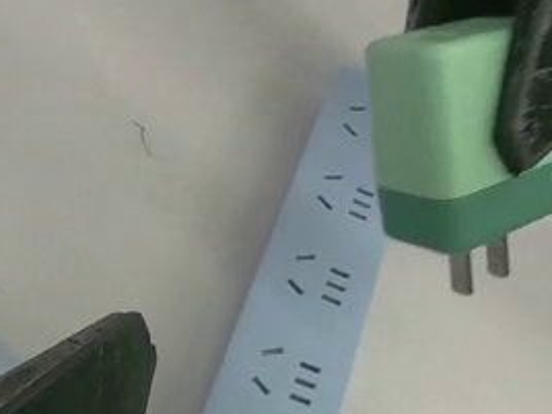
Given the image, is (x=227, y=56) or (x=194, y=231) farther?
(x=227, y=56)

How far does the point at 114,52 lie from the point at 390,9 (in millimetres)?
156

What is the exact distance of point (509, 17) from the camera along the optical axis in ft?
0.624

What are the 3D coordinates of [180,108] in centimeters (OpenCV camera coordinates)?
(-3.9, -4.2, 39.4)

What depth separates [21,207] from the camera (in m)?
0.346

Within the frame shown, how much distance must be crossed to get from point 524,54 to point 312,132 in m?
0.236

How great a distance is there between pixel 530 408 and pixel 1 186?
229 mm

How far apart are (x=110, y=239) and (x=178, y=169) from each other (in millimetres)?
44

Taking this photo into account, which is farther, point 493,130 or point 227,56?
point 227,56

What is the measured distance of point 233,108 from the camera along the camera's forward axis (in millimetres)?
404

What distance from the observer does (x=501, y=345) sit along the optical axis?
0.380 m

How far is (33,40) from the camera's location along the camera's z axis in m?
0.388

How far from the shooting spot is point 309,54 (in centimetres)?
43.8

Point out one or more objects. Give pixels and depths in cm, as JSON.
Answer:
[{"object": "green USB charger plug", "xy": [460, 132], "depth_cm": 17.8}]

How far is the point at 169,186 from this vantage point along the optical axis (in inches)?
14.58

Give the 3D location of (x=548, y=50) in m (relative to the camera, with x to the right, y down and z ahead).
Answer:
(0.056, -0.032, 0.178)

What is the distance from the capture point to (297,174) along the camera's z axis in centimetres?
36.0
